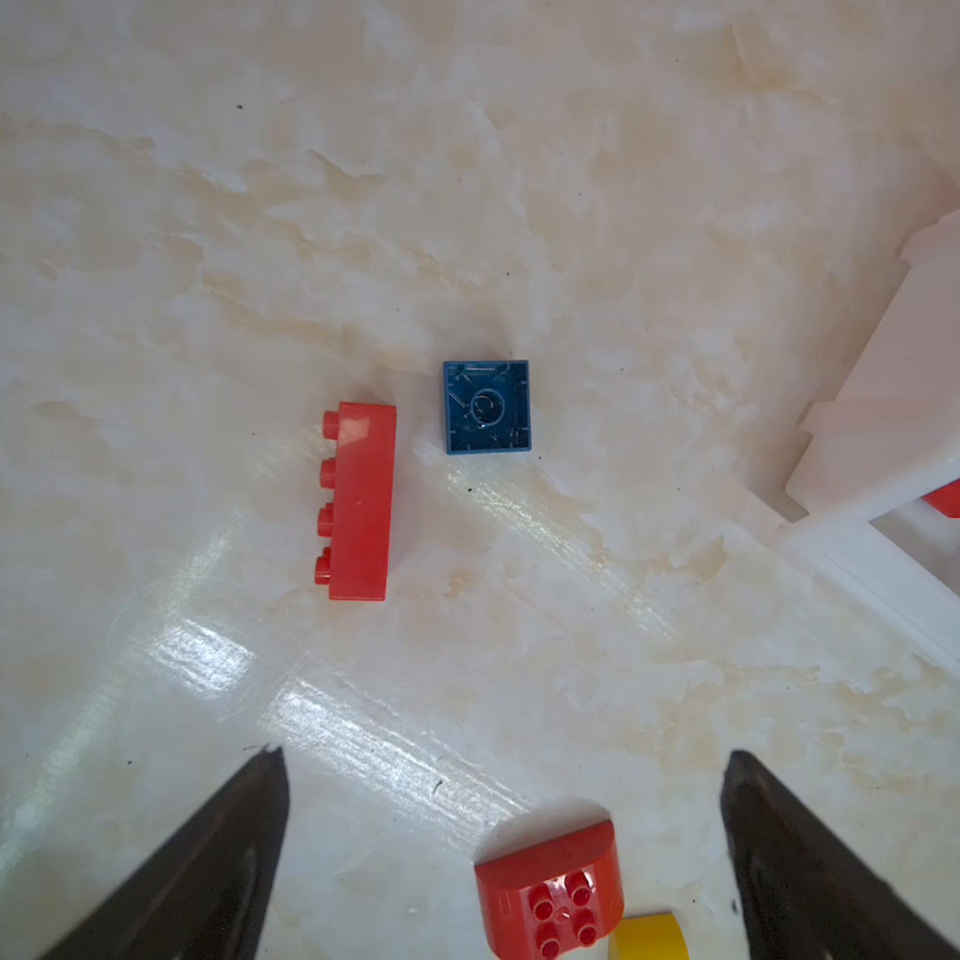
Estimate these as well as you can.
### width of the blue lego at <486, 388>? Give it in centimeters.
3.1 centimetres

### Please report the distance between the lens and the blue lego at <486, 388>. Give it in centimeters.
20.1 centimetres

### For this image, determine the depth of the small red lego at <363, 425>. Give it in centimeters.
18.4 centimetres

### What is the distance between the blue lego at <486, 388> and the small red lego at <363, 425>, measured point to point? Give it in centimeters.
4.7 centimetres

